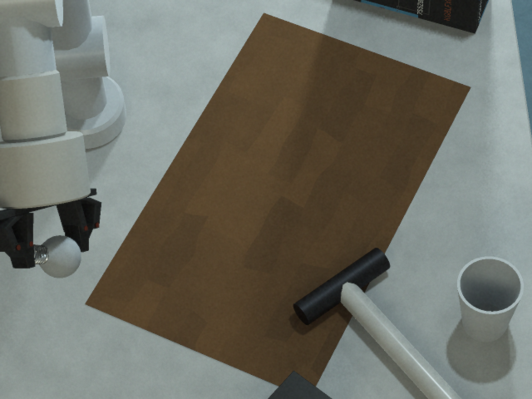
Q1. The bulb — how wide is it in reality?
A1. 0.04m

Q2. How far should the jaws open to grab the cup?
A2. 0.06m

Q3. How far back from the lens is the bulb?
A3. 1.45m

